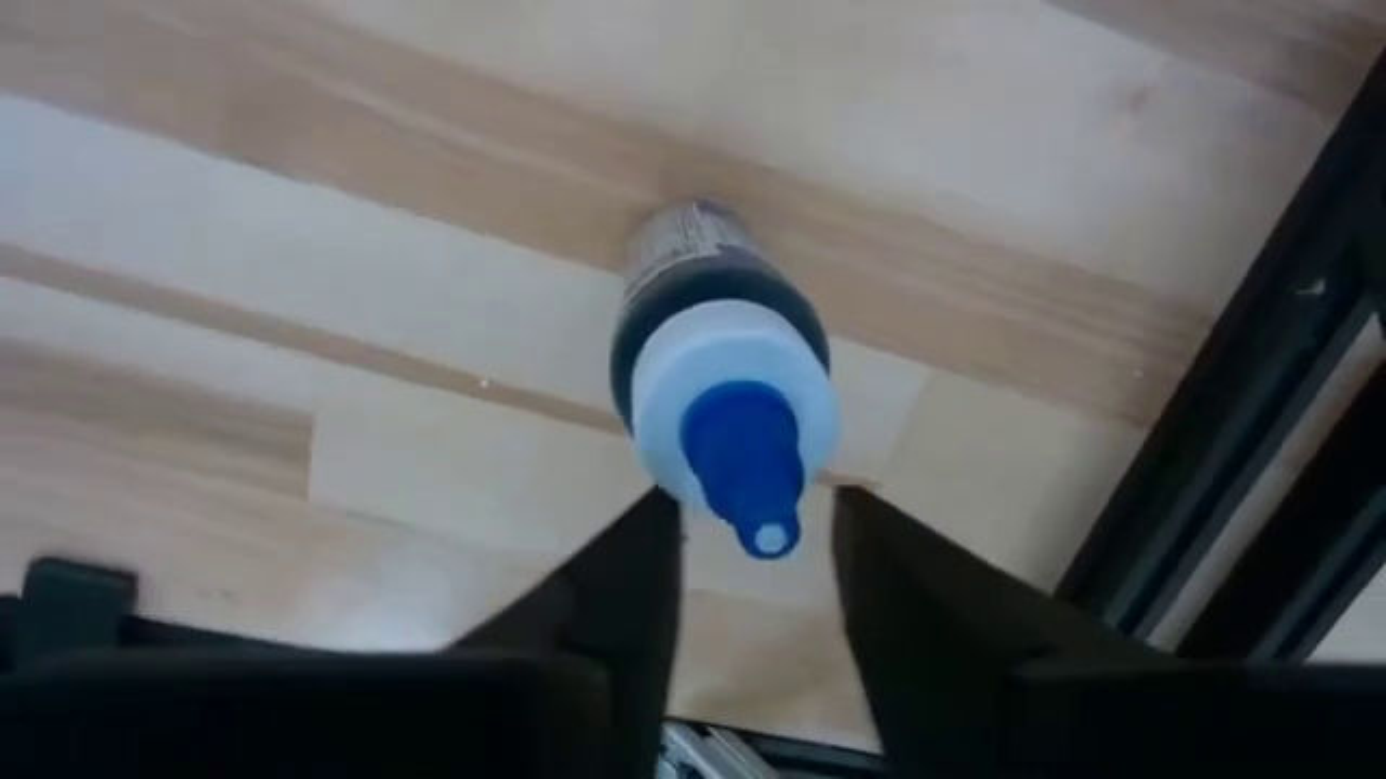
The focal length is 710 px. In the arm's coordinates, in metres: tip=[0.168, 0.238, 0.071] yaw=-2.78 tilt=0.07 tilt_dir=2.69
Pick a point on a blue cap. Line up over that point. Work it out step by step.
Blue cap: pixel (746, 459)
Spot straight below the gripper: (719, 330)
Error right in the image: about -0.005 m, after correcting for the viewing angle (in raw pixels, the point is right of the landing spot)
Error up in the image: about 0.020 m, after correcting for the viewing angle (in raw pixels, the point is below the landing spot)
Image right, in the arm's axes = (cos(yaw), sin(yaw)) = (cos(-2.78), sin(-2.78)) = (-0.935, -0.354)
Image up, in the arm's axes = (-sin(yaw), cos(yaw)) = (0.354, -0.935)
Move = error right * image right + error up * image up = -0.005 * (-0.935, -0.354) + 0.020 * (0.354, -0.935) = (0.012, -0.017) m
Target = tip + move = (0.168, 0.238) + (0.012, -0.017) = (0.180, 0.221) m
Length of the move = sqrt(0.012^2 + (-0.017)^2) = 0.021 m
Already lined up (within 0.02 m)? 0.021 >= 0.02, so no
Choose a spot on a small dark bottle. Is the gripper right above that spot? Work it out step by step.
Small dark bottle: pixel (715, 325)
Spot straight below the gripper: (719, 330)
Error right in the image: about -0.008 m
Error up in the image: about 0.031 m
Image right, in the arm's axes = (cos(yaw), sin(yaw)) = (cos(-2.78), sin(-2.78)) = (-0.935, -0.354)
Image up, in the arm's axes = (-sin(yaw), cos(yaw)) = (0.354, -0.935)
Move = error right * image right + error up * image up = -0.008 * (-0.935, -0.354) + 0.031 * (0.354, -0.935) = (0.018, -0.026) m
Target = tip + move = (0.168, 0.238) + (0.018, -0.026) = (0.186, 0.212) m
Length of the move = sqrt(0.018^2 + (-0.026)^2) = 0.032 m
Lined up (within 0.02 m)? 0.032 >= 0.02, so no
